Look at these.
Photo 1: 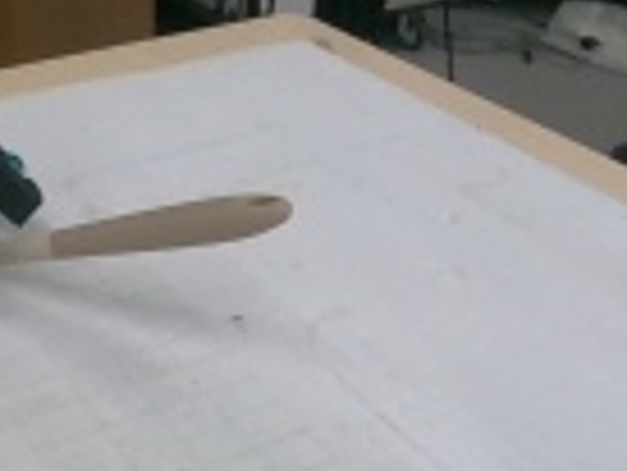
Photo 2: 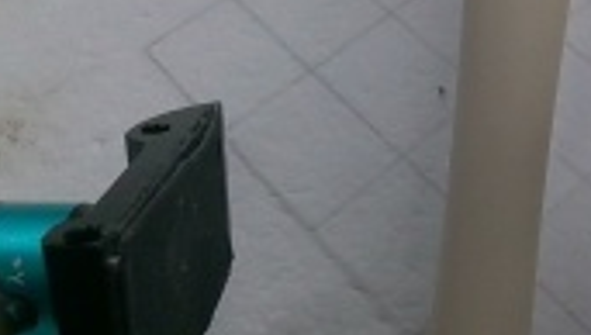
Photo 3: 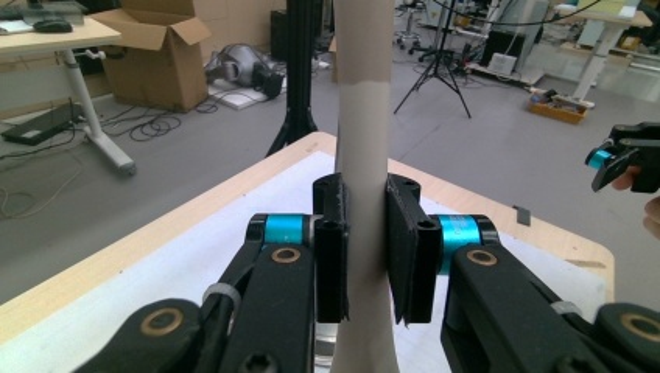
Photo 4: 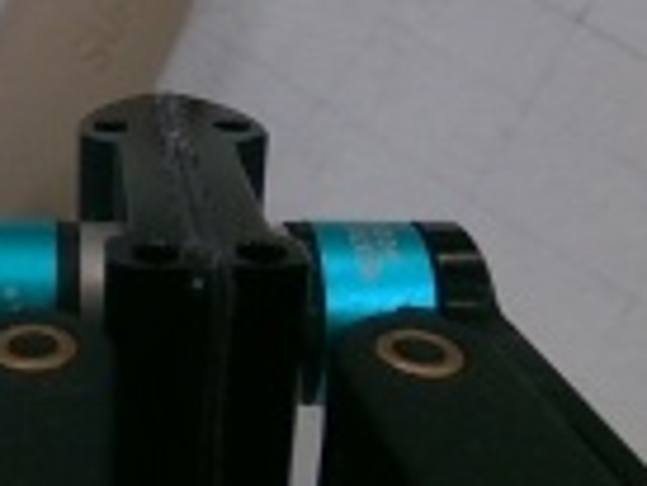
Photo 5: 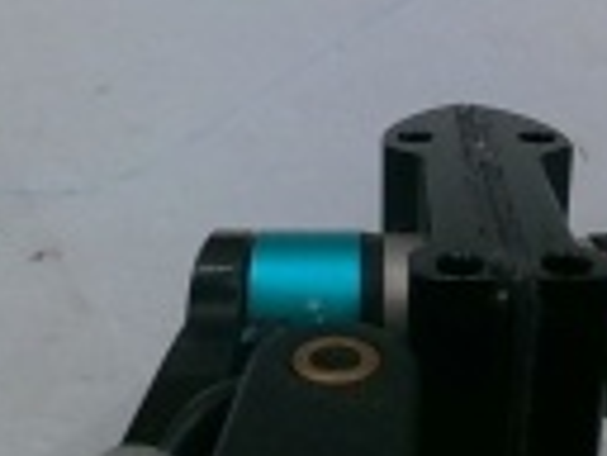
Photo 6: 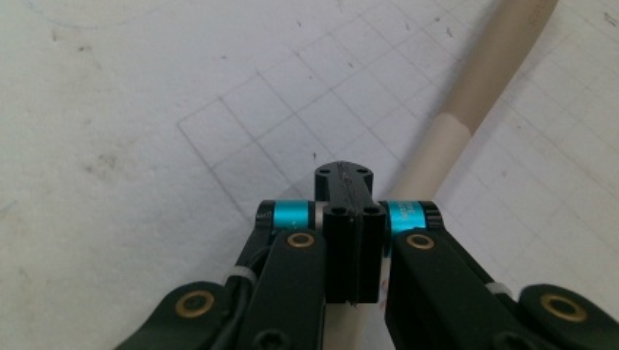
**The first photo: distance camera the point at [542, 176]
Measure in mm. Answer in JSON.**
{"result_mm": 622}

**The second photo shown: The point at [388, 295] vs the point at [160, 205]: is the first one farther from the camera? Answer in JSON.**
{"result": true}

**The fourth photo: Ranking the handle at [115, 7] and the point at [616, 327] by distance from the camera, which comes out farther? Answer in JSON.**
{"result": "point at [616, 327]"}

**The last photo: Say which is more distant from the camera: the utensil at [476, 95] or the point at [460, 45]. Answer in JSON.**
{"result": "point at [460, 45]"}

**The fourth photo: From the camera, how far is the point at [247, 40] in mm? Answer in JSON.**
{"result_mm": 154}

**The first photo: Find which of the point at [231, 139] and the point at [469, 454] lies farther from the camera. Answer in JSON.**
{"result": "point at [231, 139]"}

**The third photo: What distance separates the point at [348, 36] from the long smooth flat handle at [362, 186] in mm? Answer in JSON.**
{"result_mm": 39}

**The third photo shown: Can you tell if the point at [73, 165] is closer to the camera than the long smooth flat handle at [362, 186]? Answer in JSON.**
{"result": false}

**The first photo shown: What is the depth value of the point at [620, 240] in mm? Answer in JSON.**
{"result_mm": 559}

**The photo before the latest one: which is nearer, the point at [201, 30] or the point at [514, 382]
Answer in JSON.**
{"result": "point at [514, 382]"}

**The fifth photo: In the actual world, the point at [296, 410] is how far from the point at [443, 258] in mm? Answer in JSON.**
{"result_mm": 18}

